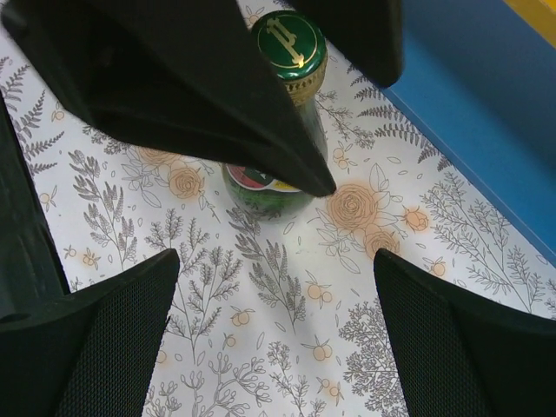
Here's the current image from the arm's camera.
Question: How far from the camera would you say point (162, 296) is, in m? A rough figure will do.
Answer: Its depth is about 0.13 metres.

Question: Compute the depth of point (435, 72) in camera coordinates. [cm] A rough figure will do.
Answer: The depth is 30 centimetres.

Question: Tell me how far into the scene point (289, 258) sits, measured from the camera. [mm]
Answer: That's 279 millimetres.

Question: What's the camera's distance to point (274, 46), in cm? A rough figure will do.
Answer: It's about 10 centimetres away.

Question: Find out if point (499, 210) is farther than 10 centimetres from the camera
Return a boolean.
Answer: true

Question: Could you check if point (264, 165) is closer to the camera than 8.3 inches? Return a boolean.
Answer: true

